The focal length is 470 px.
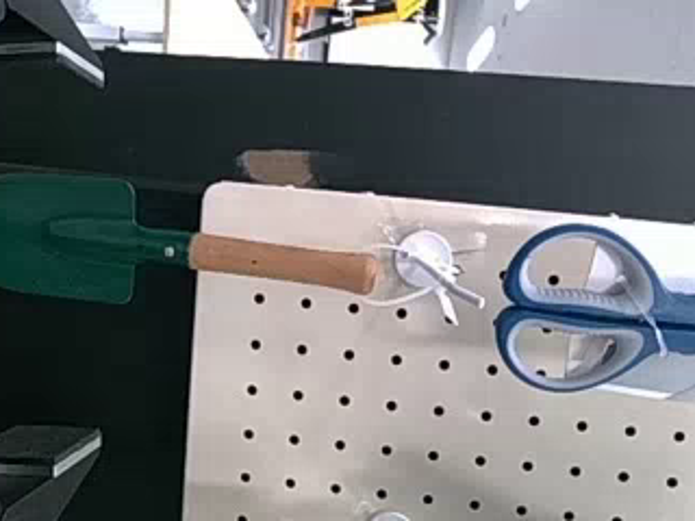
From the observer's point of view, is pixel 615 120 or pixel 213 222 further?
pixel 615 120

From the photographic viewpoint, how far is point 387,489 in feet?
0.97

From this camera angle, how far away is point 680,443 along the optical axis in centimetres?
29.1

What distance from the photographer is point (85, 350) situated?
12.39 inches

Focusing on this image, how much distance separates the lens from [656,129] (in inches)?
12.25

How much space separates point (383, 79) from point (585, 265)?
17.4 cm

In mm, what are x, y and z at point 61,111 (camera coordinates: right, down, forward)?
(-203, -106, 323)

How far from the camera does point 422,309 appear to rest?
28.8 centimetres

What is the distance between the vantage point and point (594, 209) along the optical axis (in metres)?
0.31

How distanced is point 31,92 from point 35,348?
0.597 ft

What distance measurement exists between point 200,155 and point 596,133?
0.27 m

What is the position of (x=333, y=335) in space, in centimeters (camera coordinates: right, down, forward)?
(-0.9, 4.6, 29.0)

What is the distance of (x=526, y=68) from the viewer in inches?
72.03

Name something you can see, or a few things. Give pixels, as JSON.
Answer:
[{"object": "green trowel", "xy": [42, 235]}]

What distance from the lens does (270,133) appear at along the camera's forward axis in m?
0.32

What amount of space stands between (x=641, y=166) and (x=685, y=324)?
0.499ft

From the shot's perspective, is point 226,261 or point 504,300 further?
point 504,300

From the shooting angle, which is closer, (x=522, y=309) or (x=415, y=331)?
(x=522, y=309)
